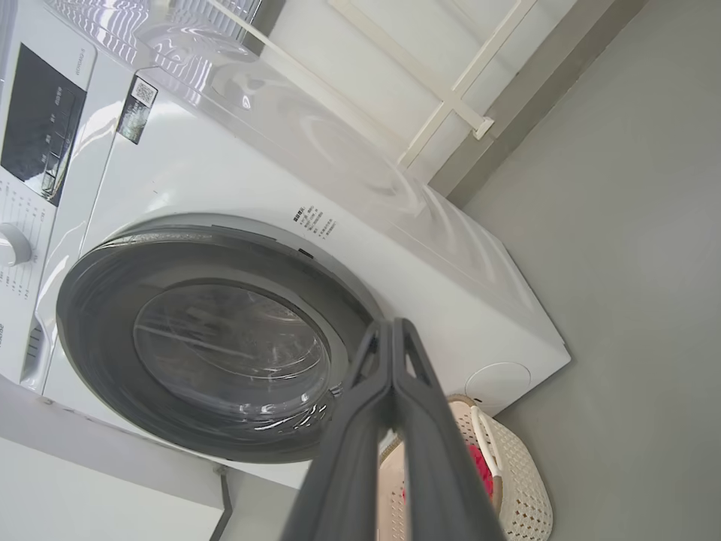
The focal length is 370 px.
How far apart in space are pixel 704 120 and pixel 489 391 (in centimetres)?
64.4

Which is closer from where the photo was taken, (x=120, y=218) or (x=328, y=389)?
(x=120, y=218)

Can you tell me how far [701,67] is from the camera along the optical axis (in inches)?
28.57

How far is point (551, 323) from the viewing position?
0.662 m

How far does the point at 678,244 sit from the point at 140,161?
0.783 m

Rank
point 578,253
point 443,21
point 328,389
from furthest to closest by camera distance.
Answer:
point 443,21 > point 578,253 > point 328,389

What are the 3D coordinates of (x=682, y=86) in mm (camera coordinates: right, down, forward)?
(679, -392, 754)

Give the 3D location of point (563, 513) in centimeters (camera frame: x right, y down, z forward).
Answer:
(30.1, 36.0, 50.0)

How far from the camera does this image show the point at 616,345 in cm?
57.7

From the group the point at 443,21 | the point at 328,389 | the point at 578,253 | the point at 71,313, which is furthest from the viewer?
the point at 443,21

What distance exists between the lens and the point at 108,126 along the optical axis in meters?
0.423

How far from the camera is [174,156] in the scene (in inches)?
17.06

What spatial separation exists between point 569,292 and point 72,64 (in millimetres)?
844

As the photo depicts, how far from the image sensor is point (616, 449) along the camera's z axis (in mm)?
485

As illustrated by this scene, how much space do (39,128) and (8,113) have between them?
0.129ft

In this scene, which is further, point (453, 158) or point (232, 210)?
point (453, 158)

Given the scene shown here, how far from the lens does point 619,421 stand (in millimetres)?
504

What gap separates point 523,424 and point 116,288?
0.691 metres

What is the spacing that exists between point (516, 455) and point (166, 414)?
0.557 meters

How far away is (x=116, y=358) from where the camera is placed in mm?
520

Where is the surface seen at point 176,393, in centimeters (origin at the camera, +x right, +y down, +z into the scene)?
(-30.0, 20.1, 60.3)

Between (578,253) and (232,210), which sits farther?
(578,253)

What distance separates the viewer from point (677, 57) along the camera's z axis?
81.1 cm
